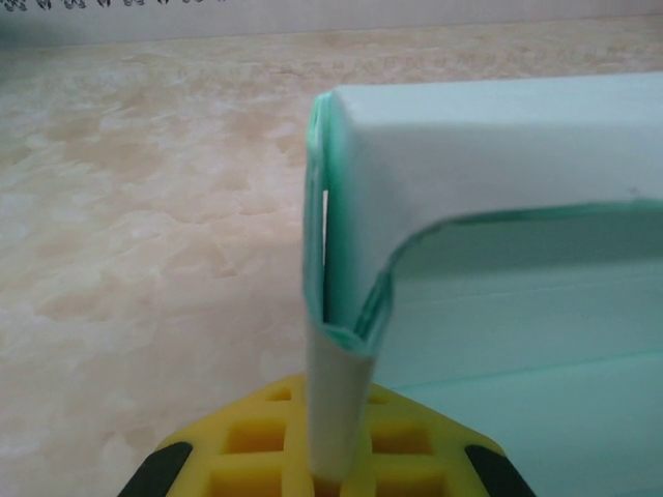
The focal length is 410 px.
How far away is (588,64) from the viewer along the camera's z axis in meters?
0.353

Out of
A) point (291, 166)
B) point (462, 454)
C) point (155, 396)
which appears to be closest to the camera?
point (462, 454)

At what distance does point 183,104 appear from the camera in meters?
0.320

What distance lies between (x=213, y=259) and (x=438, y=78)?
257 mm

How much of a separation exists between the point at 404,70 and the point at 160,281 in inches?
11.07

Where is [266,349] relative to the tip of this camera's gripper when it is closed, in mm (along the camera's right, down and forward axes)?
(-23, 4, 66)

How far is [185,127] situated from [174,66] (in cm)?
12.7

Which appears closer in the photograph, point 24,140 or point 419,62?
point 24,140

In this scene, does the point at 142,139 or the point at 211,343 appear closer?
the point at 211,343

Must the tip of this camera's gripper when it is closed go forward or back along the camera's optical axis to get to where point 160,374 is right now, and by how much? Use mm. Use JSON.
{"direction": "forward", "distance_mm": 59}

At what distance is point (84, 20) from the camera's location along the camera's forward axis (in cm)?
42.1

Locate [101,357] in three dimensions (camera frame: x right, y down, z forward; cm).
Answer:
(-8.8, 4.2, 15.9)

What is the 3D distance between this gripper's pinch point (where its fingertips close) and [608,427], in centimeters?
10.3

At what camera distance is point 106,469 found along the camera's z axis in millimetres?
129

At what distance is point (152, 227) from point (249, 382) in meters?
0.109

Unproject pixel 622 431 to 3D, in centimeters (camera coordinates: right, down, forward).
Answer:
(9.7, 5.8, 13.1)

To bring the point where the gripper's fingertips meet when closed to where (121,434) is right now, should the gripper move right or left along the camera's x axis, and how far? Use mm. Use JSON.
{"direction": "left", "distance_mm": 70}

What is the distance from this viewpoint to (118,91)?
1.125ft

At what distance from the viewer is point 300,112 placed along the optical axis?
0.995 feet

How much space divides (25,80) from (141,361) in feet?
1.164

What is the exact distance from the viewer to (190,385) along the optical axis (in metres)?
0.149

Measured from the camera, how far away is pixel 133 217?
220 mm

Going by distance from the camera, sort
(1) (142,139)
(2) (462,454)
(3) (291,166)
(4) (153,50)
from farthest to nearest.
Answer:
1. (4) (153,50)
2. (1) (142,139)
3. (3) (291,166)
4. (2) (462,454)

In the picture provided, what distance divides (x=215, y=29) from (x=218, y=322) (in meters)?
0.384

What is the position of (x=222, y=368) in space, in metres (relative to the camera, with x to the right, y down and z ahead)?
(-0.039, 0.044, 0.154)

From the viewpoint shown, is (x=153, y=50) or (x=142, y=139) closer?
(x=142, y=139)

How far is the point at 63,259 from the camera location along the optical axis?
0.652 ft
